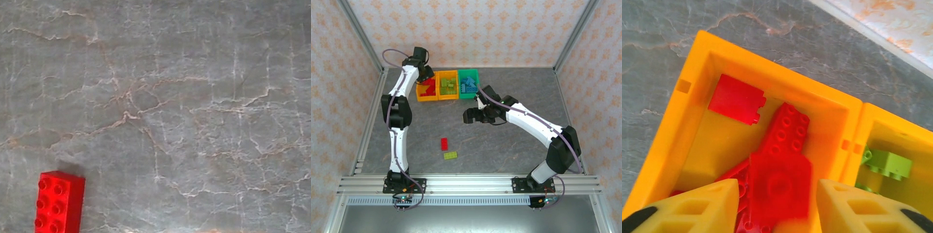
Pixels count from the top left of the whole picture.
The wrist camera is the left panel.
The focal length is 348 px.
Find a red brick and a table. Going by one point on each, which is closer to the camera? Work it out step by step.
Red brick: pixel (58, 212), depth ≈ 27.1 cm
Table: pixel (279, 84), depth ≈ 21.7 cm
Compare the depths: 21.7 < 27.1
Closer to the camera: table
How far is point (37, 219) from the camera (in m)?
0.280
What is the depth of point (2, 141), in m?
0.323
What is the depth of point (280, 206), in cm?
22.3
